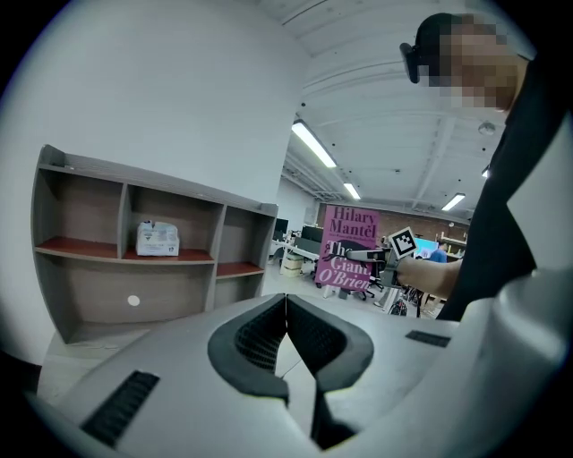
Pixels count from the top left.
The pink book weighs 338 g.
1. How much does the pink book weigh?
The pink book weighs 338 g.
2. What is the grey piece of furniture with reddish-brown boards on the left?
It is a shelf unit with several open compartments.
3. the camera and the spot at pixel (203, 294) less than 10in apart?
no
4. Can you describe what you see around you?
I see a pale work surface with a grey shelf unit on the left, which has a white packet in its middle compartment. On the right, a person in dark clothing is near a pink book with Hilary Mantel's name on its cover. Behind them is an office or workshop with desks, screens and ceiling lights.
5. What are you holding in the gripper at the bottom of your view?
Nothing, it's empty.
